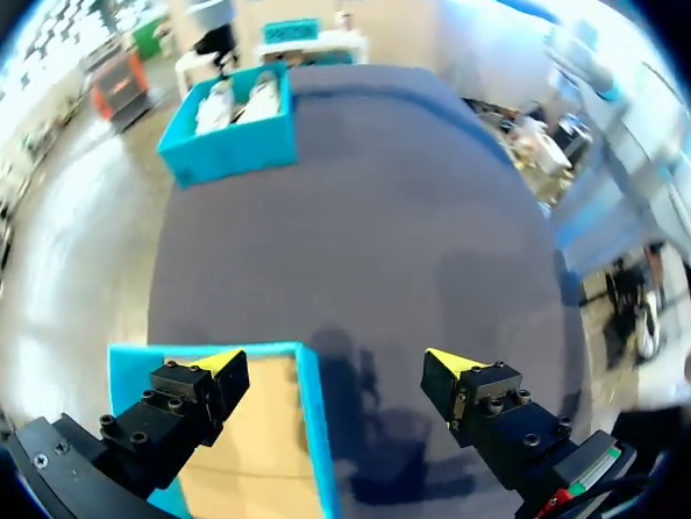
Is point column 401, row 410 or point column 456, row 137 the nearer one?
Point column 401, row 410.
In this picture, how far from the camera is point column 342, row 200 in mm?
Approximately 490 millimetres.
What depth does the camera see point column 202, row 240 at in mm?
Approximately 442 millimetres.
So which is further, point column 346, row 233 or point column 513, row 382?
Point column 346, row 233.
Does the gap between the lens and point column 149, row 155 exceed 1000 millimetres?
Yes.
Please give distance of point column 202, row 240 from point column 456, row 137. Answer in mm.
Approximately 719 millimetres.
